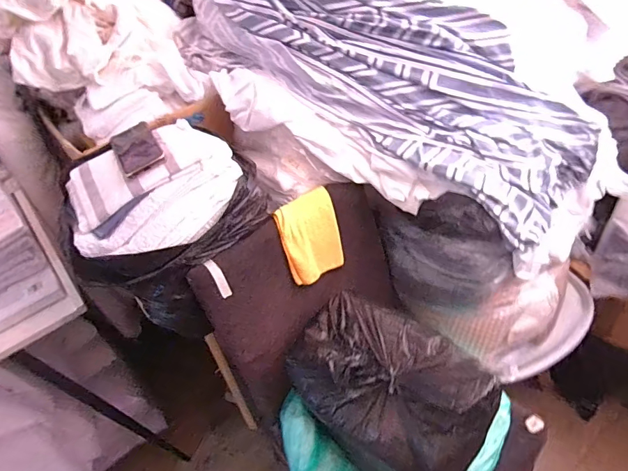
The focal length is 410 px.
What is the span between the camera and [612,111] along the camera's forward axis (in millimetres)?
1106

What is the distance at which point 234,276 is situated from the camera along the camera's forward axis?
791 mm

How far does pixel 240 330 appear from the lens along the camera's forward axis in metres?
0.82

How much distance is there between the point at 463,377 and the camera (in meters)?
0.67

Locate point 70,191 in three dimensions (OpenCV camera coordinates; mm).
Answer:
(-443, -79, 744)

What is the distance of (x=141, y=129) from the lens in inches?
31.64

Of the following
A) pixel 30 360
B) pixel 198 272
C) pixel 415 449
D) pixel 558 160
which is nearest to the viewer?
pixel 415 449

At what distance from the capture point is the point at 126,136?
0.80 meters

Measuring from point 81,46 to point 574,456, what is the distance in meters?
1.63

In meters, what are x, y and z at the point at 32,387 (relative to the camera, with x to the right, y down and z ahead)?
(-0.713, 0.385, 1.033)

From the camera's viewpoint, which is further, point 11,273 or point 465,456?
point 11,273

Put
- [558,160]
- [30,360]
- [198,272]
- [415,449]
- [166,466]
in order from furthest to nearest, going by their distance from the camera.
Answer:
1. [166,466]
2. [30,360]
3. [558,160]
4. [198,272]
5. [415,449]

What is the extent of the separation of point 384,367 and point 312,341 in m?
0.14

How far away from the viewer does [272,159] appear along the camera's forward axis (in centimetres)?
86.8

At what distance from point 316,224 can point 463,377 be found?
0.39 meters

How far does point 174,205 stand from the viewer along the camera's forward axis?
2.353 ft

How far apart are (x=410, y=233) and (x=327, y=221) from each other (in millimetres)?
185

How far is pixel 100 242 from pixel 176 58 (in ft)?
1.54

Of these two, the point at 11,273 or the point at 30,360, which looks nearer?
the point at 11,273

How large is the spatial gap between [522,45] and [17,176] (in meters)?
1.45

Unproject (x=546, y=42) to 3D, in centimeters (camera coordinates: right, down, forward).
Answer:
(71.4, -59.1, 126.2)

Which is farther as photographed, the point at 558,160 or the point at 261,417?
the point at 261,417

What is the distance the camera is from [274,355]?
0.87 meters
